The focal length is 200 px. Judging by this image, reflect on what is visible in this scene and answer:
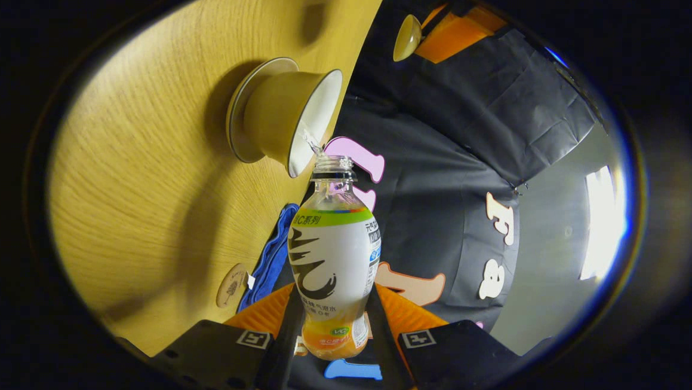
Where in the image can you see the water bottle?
(335,261)

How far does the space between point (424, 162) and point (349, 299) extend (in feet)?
2.92

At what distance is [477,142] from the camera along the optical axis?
0.91 metres

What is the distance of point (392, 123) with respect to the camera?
2.933 ft

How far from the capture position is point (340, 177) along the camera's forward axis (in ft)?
0.35

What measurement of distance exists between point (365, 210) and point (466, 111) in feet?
3.70

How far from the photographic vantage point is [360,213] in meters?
0.10

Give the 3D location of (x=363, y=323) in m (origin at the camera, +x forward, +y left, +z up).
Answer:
(0.115, -0.015, -0.110)

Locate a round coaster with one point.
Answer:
[232,285]

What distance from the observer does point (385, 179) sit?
31.71 inches

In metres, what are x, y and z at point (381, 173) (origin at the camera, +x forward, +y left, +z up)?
(0.817, -0.156, 0.105)

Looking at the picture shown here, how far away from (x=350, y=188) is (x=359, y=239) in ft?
0.12

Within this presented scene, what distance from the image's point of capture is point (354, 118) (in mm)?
868

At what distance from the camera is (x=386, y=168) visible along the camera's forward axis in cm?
82.6

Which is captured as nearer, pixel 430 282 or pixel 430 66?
pixel 430 282

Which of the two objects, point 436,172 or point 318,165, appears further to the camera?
point 436,172

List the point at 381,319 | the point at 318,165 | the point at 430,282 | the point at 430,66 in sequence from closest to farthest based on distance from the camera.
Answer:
the point at 381,319 → the point at 318,165 → the point at 430,282 → the point at 430,66

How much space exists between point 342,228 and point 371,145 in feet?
2.68

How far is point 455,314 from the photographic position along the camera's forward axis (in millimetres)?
565
